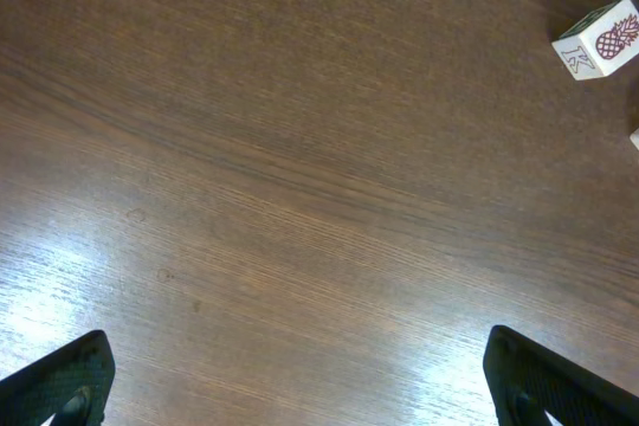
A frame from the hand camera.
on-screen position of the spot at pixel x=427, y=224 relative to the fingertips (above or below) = above
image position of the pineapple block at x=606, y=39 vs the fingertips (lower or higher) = higher
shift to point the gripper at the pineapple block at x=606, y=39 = right 0.173 meters / up 0.066 meters
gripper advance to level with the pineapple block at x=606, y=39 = 0.166 meters
